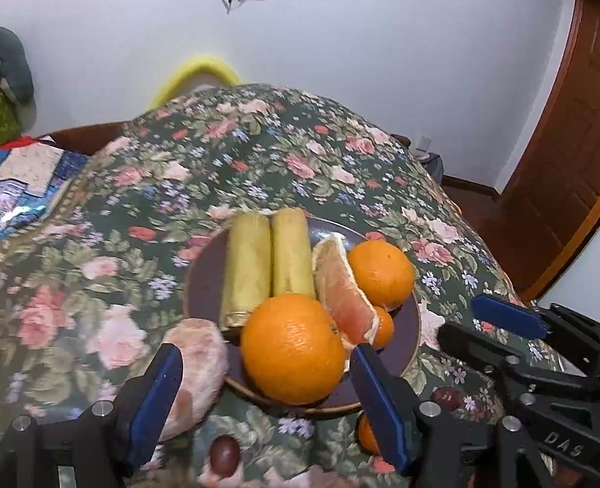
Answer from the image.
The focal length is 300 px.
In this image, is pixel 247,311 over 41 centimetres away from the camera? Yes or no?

no

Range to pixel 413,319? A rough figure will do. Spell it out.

twenty-four centimetres

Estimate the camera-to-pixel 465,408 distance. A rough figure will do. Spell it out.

nineteen centimetres

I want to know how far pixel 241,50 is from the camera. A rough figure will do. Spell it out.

one hundred twelve centimetres

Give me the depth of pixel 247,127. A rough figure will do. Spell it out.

forty-four centimetres

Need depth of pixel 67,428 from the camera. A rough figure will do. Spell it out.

five centimetres

